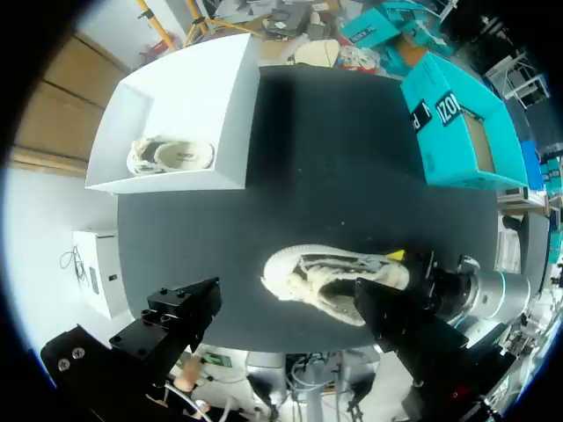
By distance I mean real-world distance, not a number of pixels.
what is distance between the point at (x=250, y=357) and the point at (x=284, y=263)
About 37.6 in.
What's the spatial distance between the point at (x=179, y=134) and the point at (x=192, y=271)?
About 12.4 in.
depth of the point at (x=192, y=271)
About 13.6 in.
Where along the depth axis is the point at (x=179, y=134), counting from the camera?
About 13.8 in.
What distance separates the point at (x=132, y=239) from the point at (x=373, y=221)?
About 22.4 in.
